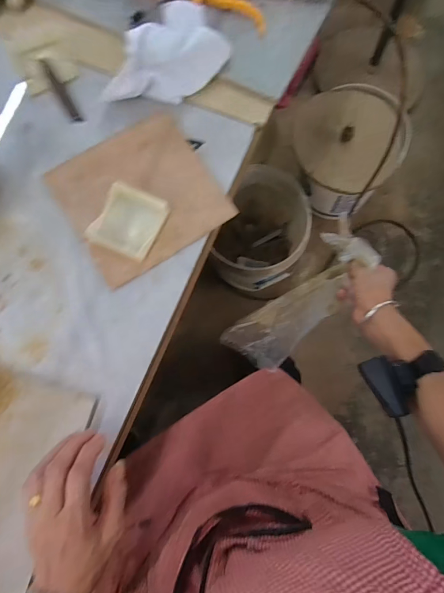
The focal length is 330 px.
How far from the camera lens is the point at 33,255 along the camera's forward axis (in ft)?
1.41

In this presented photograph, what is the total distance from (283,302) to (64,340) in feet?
1.03

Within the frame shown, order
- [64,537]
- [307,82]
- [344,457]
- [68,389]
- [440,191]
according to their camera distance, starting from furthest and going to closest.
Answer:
[307,82] → [440,191] → [344,457] → [68,389] → [64,537]

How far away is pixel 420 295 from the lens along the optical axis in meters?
1.13

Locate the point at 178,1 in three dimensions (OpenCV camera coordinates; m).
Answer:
(-0.057, -0.399, 0.492)

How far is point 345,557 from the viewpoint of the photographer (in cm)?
22.0

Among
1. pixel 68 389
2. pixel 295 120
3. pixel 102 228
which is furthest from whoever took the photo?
pixel 295 120

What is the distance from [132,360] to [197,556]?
246mm

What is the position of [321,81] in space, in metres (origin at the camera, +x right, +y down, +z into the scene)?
(0.414, -0.868, 1.392)

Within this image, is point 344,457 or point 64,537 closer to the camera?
point 64,537

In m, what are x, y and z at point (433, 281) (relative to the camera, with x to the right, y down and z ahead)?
(0.741, -0.049, 1.094)

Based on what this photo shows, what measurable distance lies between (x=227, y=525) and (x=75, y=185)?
18.45 inches

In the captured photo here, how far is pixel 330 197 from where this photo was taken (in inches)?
43.65

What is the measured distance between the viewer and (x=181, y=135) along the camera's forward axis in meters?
0.46

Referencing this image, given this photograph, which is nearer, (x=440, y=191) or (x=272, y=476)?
(x=272, y=476)

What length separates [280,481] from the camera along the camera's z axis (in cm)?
42.3

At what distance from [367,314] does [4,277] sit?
463mm

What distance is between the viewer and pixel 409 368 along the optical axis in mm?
352

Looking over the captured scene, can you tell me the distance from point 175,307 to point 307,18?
44.8cm

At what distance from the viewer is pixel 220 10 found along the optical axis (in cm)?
49.2

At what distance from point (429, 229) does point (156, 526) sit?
1292 mm

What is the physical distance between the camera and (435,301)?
109.8 centimetres

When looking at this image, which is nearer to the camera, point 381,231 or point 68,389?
point 68,389
